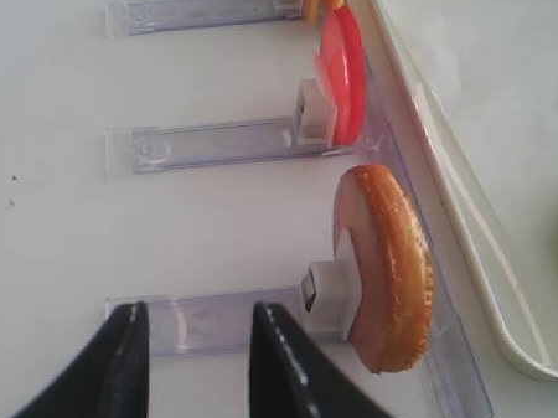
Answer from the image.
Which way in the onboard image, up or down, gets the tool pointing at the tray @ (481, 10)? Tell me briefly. Shift up, then it points at the tray @ (481, 10).
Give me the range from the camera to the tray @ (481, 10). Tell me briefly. Its depth is about 18.4 inches.
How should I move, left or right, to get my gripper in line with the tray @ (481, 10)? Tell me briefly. Right, judging by the image.
